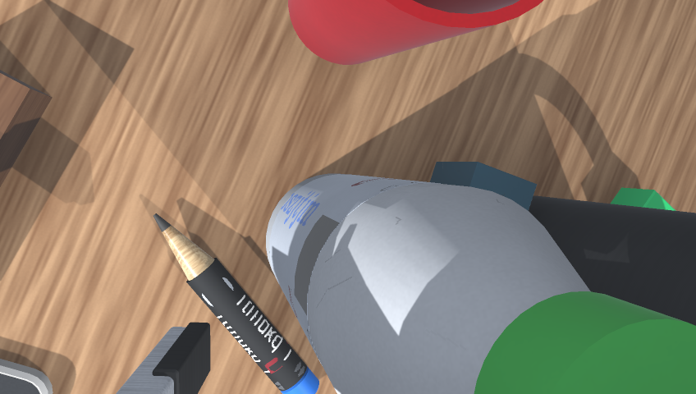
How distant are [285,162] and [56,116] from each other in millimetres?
83

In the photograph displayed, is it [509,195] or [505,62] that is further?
[505,62]

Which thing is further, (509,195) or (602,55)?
(602,55)

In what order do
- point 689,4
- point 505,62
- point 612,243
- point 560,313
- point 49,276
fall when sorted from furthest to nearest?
point 689,4 → point 505,62 → point 49,276 → point 612,243 → point 560,313

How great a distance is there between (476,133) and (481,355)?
0.558 ft

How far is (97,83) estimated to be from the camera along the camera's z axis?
19.4 cm

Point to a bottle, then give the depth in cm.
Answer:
[452,292], 8.2 cm

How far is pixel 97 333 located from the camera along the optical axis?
20.0cm

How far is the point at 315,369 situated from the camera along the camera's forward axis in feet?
0.725

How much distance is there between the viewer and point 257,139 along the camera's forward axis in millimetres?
209

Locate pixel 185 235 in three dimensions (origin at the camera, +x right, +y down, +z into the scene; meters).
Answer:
(-0.062, 0.015, 0.205)

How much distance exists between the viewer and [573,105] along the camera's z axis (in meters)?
0.242

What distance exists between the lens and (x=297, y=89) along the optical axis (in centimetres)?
21.2

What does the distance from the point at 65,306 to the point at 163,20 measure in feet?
0.364

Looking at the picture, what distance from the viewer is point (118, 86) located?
0.643 ft

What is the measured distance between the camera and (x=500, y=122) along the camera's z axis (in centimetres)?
23.4

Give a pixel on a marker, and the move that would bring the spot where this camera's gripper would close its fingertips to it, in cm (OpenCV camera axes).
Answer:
(240, 315), offset (-3.8, -0.2, 4.0)

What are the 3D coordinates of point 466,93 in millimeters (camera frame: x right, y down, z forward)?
(51, -44, 229)

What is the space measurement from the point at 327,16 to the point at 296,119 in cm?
6.5
